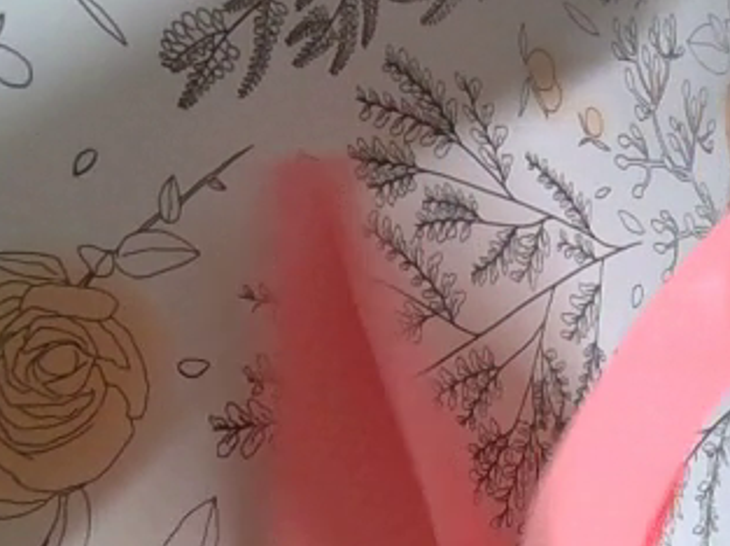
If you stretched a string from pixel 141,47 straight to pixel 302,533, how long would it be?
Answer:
0.072 m or so.
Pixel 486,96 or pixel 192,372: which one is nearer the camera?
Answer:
The closer one is pixel 192,372.
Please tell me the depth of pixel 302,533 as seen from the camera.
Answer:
0.138 m, roughly.
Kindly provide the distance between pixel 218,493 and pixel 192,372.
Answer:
roughly 0.017 m
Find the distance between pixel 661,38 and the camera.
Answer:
0.228 m, roughly.
